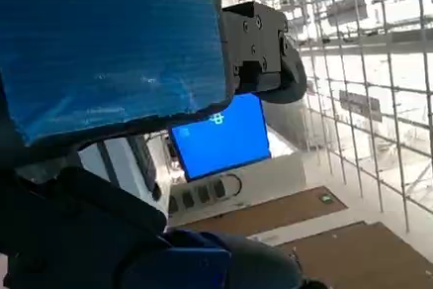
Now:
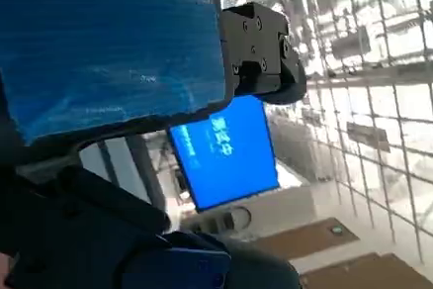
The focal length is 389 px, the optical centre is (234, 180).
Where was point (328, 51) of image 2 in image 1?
[323, 17]
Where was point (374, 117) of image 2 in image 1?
[367, 86]
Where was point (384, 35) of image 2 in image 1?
[380, 0]
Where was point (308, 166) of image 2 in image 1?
[300, 134]
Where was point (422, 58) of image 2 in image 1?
[418, 26]
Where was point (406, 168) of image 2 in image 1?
[397, 138]
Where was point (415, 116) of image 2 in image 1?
[409, 85]
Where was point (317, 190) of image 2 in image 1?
[308, 159]
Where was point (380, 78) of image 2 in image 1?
[375, 46]
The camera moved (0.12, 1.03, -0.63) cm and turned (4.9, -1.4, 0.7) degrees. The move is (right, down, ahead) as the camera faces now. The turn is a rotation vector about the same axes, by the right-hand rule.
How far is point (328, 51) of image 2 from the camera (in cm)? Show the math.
Match in image 1: (323, 17)
Lens distortion: small
Without the rotation = (323, 17) rotated by (-4.9, 1.4, -0.7) degrees = (328, 53)
Shift in y = 53 - 51 = 2 px, too small to triangulate
Depth by eye ≈ 461.0 cm
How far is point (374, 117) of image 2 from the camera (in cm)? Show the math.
Match in image 1: (367, 86)
Lens distortion: small
Without the rotation = (367, 86) rotated by (-4.9, 1.4, -0.7) degrees = (374, 118)
Shift in y = 118 - 117 = 1 px, too small to triangulate
Depth by eye ≈ 424.2 cm
